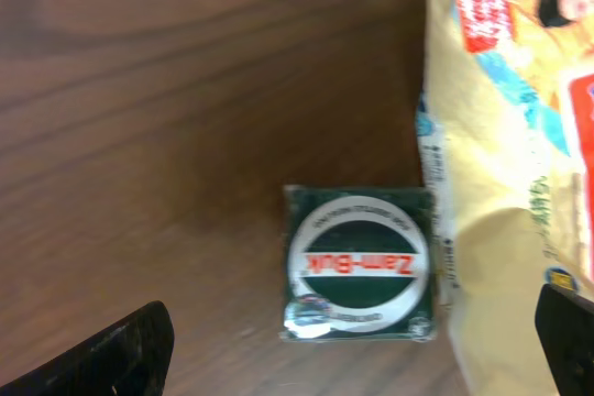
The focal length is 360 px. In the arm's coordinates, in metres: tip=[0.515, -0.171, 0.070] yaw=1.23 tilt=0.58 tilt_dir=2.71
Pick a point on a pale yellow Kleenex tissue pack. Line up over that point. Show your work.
Pale yellow Kleenex tissue pack: at (559, 105)
Spot straight below the gripper: (337, 301)
Error right in the picture ≈ 0.086 m
Error up in the picture ≈ 0.077 m
Picture right, in the arm's axes = (cos(yaw), sin(yaw)) = (cos(1.23), sin(1.23)) = (0.334, 0.942)
Picture up, in the arm's axes = (-sin(yaw), cos(yaw)) = (-0.942, 0.334)
Move = error right * picture right + error up * picture up = 0.086 * (0.334, 0.942) + 0.077 * (-0.942, 0.334) = (-0.044, 0.107) m
Goal = tip + move = (0.515, -0.171) + (-0.044, 0.107) = (0.471, -0.064) m
Distance to move = sqrt((-0.044)^2 + 0.107^2) = 0.116 m
Lined up already (within 0.02 m)? 0.116 >= 0.02, so no
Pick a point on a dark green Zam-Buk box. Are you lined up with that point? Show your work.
Dark green Zam-Buk box: at (359, 241)
Spot straight below the gripper: (337, 301)
Error right in the picture ≈ 0.008 m
Error up in the picture ≈ 0.024 m
Picture right, in the arm's axes = (cos(yaw), sin(yaw)) = (cos(1.23), sin(1.23)) = (0.334, 0.942)
Picture up, in the arm's axes = (-sin(yaw), cos(yaw)) = (-0.942, 0.334)
Move = error right * picture right + error up * picture up = 0.008 * (0.334, 0.942) + 0.024 * (-0.942, 0.334) = (-0.020, 0.016) m
Goal = tip + move = (0.515, -0.171) + (-0.020, 0.016) = (0.495, -0.155) m
Distance to move = sqrt((-0.020)^2 + 0.016^2) = 0.026 m
Lined up (within 0.02 m)? 0.026 >= 0.02, so no
